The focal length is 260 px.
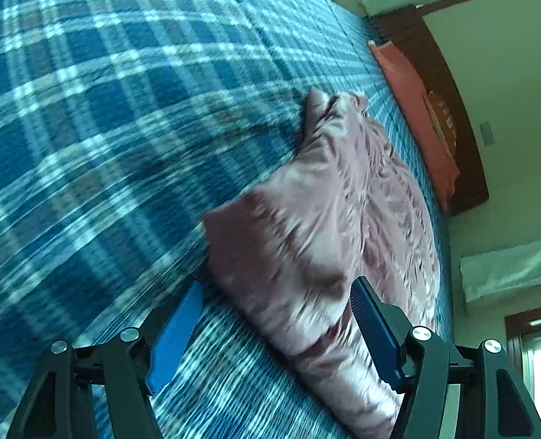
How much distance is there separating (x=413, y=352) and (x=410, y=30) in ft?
6.817

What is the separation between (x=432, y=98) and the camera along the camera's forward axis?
1281 mm

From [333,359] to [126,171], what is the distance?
152 millimetres

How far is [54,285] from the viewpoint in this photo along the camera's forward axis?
7.1 cm

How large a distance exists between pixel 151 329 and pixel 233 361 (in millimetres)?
64

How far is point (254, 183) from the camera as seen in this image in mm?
168

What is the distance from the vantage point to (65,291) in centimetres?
7.4

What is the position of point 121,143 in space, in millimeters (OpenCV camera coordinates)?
(-69, -35, 105)

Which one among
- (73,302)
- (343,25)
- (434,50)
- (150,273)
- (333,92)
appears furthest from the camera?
(434,50)

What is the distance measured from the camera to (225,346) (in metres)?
0.123

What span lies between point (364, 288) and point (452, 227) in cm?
200.1

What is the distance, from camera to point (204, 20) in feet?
0.544

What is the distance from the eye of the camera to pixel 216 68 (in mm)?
165

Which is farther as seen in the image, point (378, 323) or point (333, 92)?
point (333, 92)

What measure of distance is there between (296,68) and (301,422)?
1.102 feet

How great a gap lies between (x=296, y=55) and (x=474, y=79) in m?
1.989

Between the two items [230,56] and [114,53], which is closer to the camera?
[114,53]

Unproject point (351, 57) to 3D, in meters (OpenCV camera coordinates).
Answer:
(0.202, -0.409, 0.552)

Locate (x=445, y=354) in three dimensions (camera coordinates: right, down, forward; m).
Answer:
(0.054, 0.042, 0.060)

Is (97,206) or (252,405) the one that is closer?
(97,206)

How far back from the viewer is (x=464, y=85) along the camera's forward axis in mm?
1374

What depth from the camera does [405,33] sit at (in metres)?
1.339

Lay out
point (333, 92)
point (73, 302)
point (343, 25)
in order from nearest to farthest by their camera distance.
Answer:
point (73, 302) → point (333, 92) → point (343, 25)
